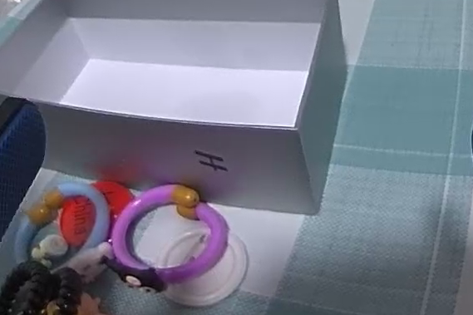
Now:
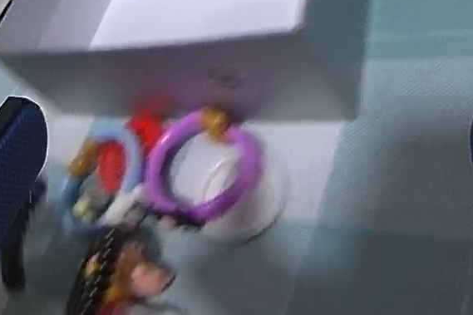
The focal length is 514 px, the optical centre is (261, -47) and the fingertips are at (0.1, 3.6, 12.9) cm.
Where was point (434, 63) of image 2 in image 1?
[392, 175]
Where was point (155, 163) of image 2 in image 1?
[121, 225]
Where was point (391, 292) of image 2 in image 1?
out of view
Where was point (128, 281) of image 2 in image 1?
out of view
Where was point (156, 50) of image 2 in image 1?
[135, 120]
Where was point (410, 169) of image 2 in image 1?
[364, 262]
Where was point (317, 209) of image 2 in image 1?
[274, 288]
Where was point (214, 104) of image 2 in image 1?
[186, 182]
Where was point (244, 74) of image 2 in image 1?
[225, 160]
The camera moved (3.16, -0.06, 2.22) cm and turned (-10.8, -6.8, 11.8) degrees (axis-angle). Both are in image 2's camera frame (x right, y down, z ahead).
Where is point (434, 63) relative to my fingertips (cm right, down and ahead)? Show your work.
Match in image 1: (392, 175)
Lens distortion: too large to triangulate
Depth ≈ 20.1 cm
Right of the camera ≈ 7.1 cm
Down from the camera ≈ 4.5 cm
Offset = (right, down, depth) - fingertips = (7.1, 4.5, 20.1) - (0.1, 3.6, 12.9) = (7.0, 0.9, 7.2) cm
Between the fingers? no
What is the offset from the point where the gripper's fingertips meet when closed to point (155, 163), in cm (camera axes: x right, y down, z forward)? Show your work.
Match in image 1: (121, 225)
Lens distortion: large, but it mostly cancels out here
Without the rotation = (121, 225) rotated by (10.8, 6.8, -11.8) degrees = (236, 122)
Disparity in x = 236 - 155 = 81 px
Pixels from centre = 236 - 261 = -25 px
Depth = (focal length * move right - pixels from centre * move ahead) / disparity = (514 * 3.16 - (-25) * 2.22) / 81 = (1624.24 - (-55.5)) / 81 = 1679.74 / 81 = 20.7 cm
Right of the camera ≈ -4.6 cm
Down from the camera ≈ 9.1 cm
Offset = (right, down, depth) - fingertips = (-4.6, 9.1, 20.7) - (0.1, 3.6, 12.9) = (-4.7, 5.5, 7.8) cm
Between the fingers? no
